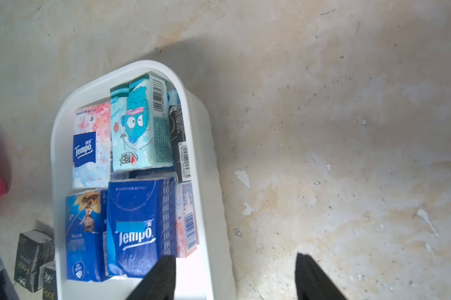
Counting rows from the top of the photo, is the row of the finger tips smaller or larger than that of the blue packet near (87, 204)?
Larger
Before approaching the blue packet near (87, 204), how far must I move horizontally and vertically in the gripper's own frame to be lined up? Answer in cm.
Left by 12.5 centimetres / down by 3.9 centimetres
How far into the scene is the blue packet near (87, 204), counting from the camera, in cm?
19.0 centimetres
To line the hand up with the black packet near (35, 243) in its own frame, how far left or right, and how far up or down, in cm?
Left by 25.6 centimetres / down by 14.5 centimetres
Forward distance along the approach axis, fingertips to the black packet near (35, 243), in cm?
13.4 centimetres
